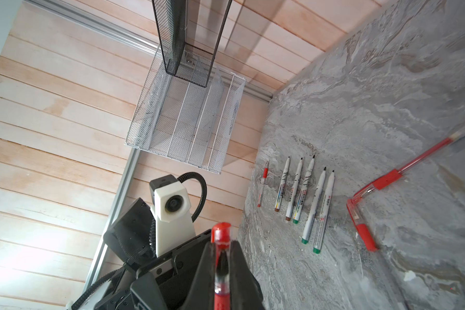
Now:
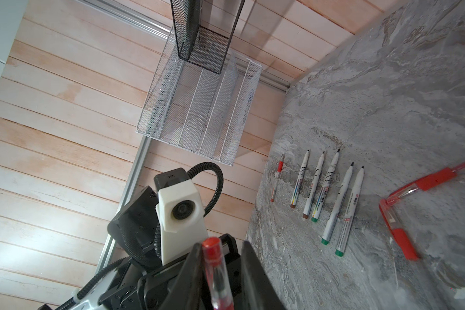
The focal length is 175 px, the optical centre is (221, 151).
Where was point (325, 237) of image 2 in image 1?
[304, 236]
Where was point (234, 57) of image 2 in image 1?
[219, 70]
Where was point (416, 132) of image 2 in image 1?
[372, 139]
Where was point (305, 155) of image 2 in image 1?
[286, 161]
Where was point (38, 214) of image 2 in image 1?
[23, 231]
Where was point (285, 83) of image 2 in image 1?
[268, 94]
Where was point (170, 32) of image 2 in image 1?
[158, 48]
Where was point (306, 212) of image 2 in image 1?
[288, 215]
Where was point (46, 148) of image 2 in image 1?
[31, 163]
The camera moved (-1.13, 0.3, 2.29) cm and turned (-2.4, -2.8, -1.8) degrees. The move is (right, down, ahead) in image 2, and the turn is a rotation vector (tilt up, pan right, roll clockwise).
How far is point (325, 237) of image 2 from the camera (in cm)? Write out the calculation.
Match in image 1: (304, 236)
Lens distortion: small, but non-square pixels can throw off triangulation
Depth ≈ 29.0 cm
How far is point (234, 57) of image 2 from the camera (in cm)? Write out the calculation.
Match in image 1: (219, 70)
Lens distortion: small, but non-square pixels can throw off triangulation
Depth ≈ 56.3 cm
